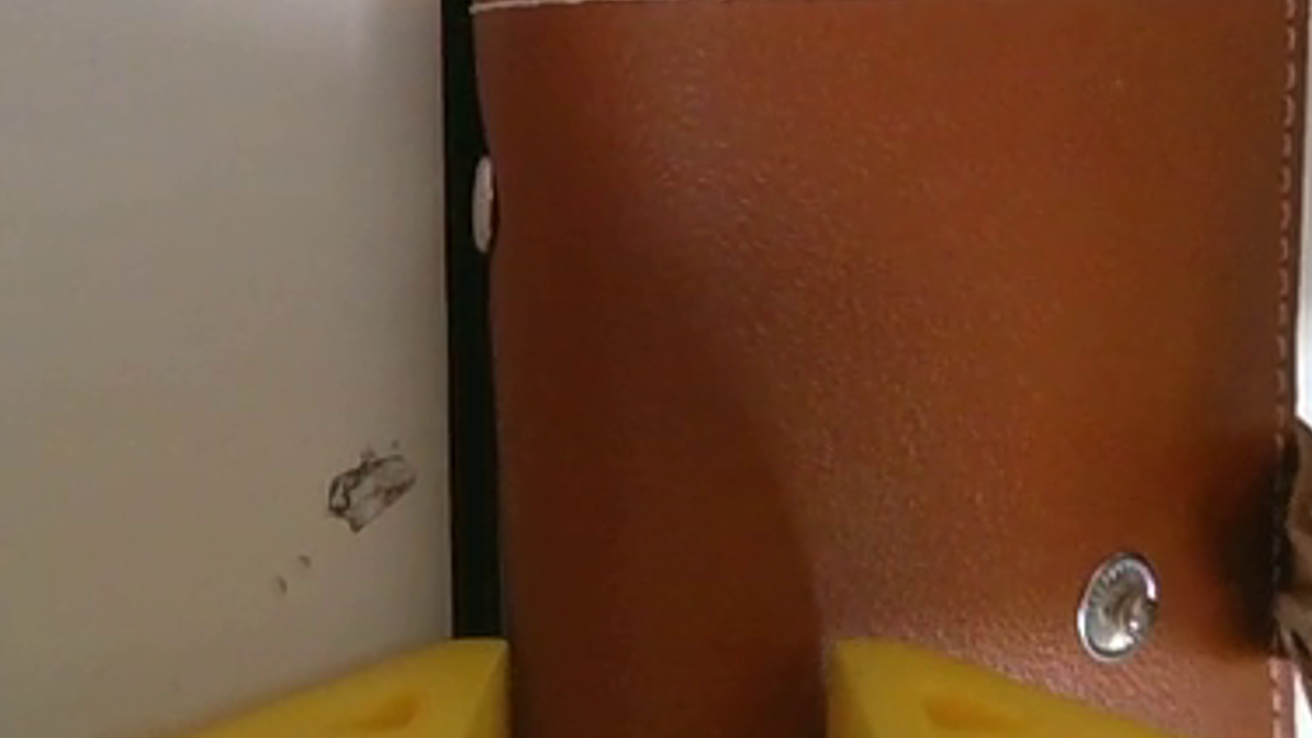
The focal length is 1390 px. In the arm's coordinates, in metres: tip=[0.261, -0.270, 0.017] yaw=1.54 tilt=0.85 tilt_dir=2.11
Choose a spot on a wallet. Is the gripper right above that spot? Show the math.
Wallet: at (893, 257)
Going straight down, the gripper lands at: (671, 700)
Gap right in the picture ~ 0.013 m
Gap up in the picture ~ 0.029 m
Picture right, in the arm's axes = (cos(yaw), sin(yaw)) = (cos(1.54), sin(1.54)) = (0.031, 1.000)
Picture up, in the arm's axes = (-sin(yaw), cos(yaw)) = (-1.000, 0.031)
Move = gap right * picture right + gap up * picture up = 0.013 * (0.031, 1.000) + 0.029 * (-1.000, 0.031) = (-0.029, 0.014) m
Goal = tip + move = (0.261, -0.270) + (-0.029, 0.014) = (0.232, -0.256) m
Distance to move = sqrt((-0.029)**2 + 0.014**2) = 0.032 m
Lined up (within 0.02 m)? 0.032 >= 0.02, so no
